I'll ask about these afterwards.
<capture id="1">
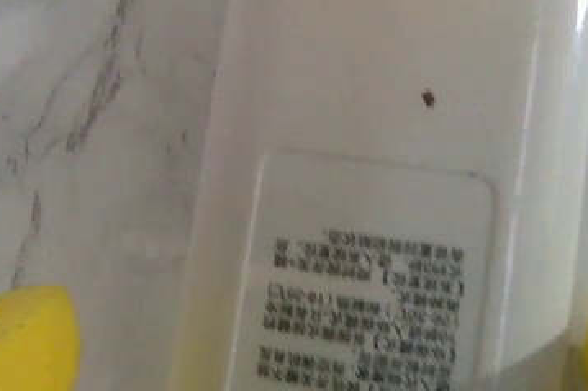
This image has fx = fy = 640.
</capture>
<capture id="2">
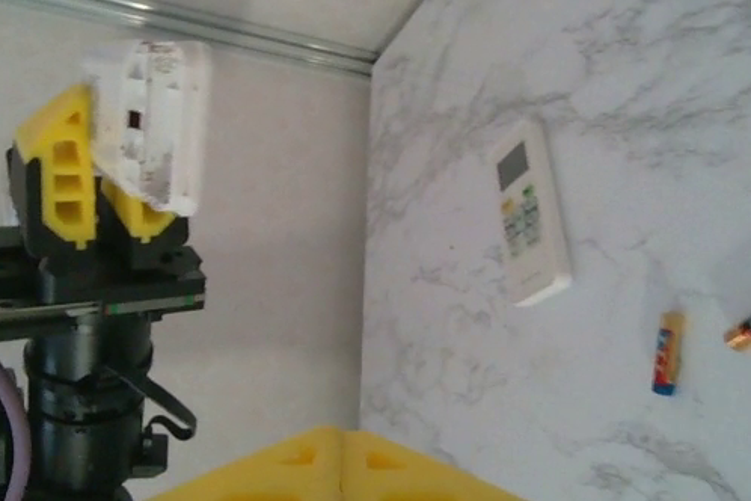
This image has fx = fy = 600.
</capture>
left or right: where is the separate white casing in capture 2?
Left
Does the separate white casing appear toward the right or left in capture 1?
Right
